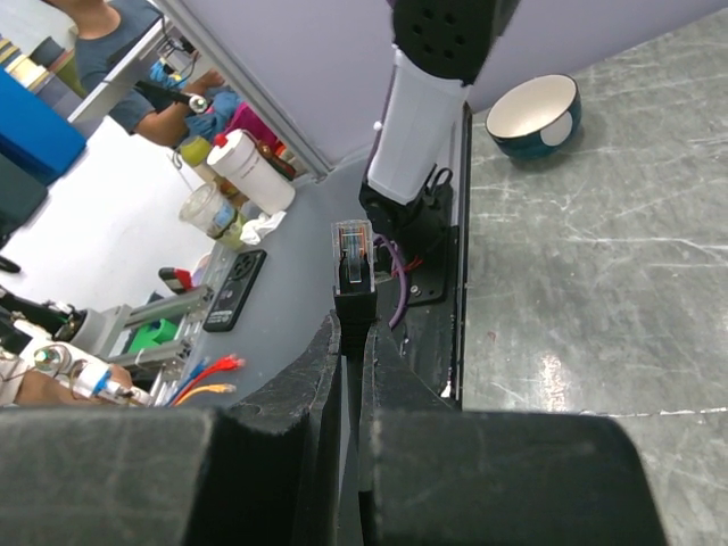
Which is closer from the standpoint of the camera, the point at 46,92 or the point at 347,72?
the point at 347,72

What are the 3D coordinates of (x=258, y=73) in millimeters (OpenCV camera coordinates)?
(-193, -335, 757)

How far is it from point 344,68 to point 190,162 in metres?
0.406

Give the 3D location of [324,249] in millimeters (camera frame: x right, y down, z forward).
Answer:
(-78, -35, 736)

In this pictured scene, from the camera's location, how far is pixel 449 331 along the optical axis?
501 mm

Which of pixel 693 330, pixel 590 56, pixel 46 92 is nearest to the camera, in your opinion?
pixel 693 330

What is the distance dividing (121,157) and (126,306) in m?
1.684

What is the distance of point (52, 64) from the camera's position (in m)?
2.236

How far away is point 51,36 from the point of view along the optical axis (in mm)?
2301

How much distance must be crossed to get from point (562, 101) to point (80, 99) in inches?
100.88

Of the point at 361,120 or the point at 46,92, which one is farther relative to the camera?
the point at 46,92

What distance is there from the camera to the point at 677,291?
392 mm

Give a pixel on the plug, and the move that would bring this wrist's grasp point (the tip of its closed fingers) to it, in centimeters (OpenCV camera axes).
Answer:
[354, 254], offset (0.0, -2.3, -1.4)

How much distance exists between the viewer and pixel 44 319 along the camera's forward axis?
2.824 ft

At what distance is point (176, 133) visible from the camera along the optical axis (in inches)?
56.30

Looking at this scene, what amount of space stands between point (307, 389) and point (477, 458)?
57 millimetres

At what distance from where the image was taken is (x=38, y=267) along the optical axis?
1.957m

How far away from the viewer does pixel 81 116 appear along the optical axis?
864mm
